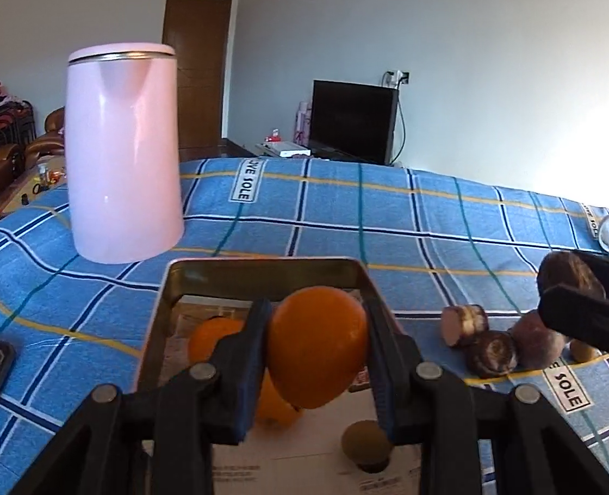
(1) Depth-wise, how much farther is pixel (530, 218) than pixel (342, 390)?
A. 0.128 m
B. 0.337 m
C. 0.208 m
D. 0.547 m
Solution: B
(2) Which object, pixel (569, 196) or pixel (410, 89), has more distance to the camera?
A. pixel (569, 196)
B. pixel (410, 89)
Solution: B
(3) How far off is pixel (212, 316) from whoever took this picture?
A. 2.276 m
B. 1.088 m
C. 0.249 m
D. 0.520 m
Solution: C
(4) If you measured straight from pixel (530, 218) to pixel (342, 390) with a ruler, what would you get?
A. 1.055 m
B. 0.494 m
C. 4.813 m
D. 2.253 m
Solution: B
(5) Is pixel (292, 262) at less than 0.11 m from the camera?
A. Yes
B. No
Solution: B
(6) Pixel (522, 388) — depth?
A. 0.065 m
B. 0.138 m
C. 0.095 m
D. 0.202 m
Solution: A
